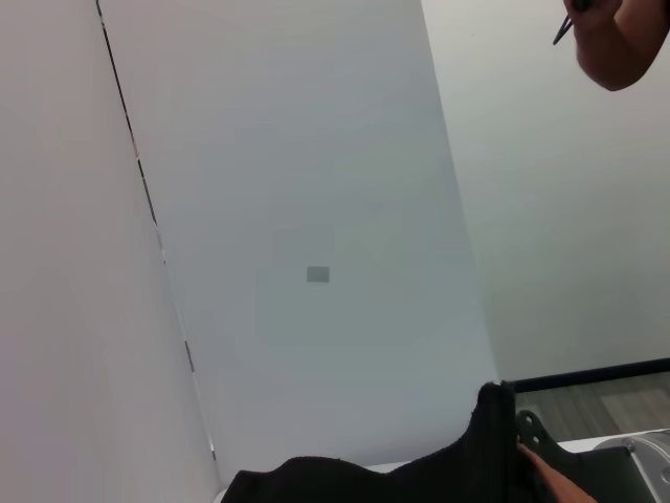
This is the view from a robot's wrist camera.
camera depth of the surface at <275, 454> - 908 millimetres
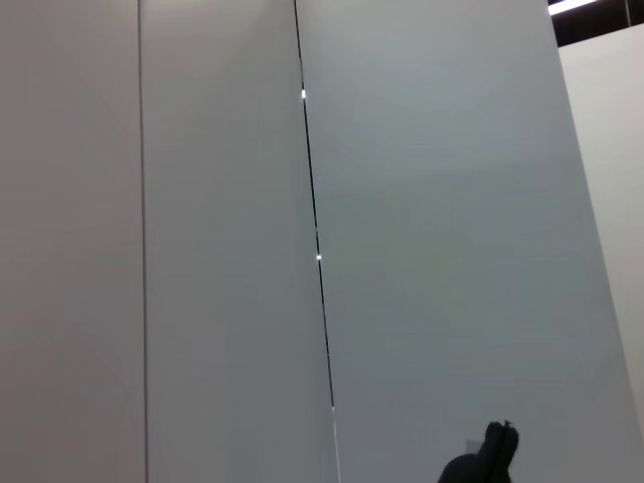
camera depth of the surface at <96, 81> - 599 millimetres
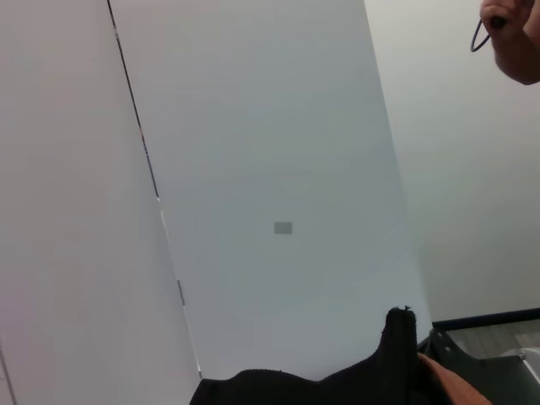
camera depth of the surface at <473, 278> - 2439 millimetres
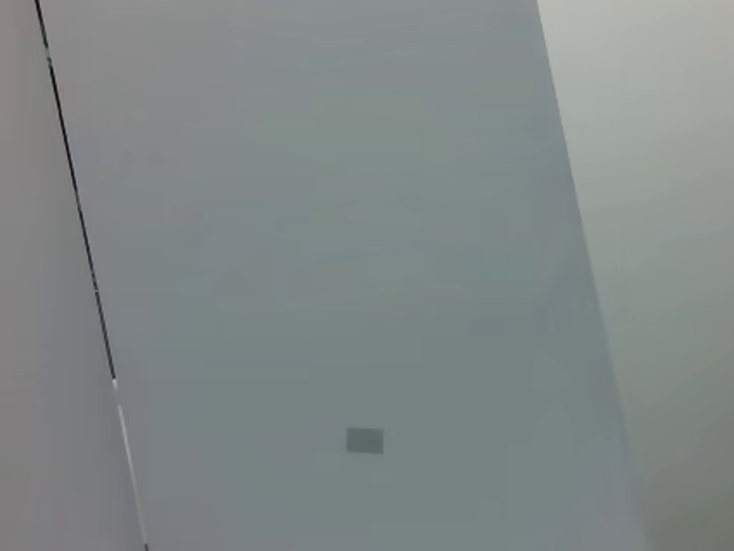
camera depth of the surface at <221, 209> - 891 millimetres
